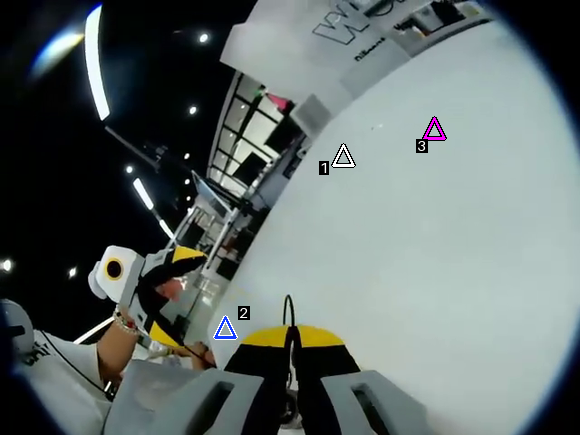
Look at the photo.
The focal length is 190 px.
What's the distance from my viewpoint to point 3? 18.1 cm or so.
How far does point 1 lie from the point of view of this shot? Approximately 43.1 cm.
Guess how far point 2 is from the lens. The camera is 39.9 cm from point 2.
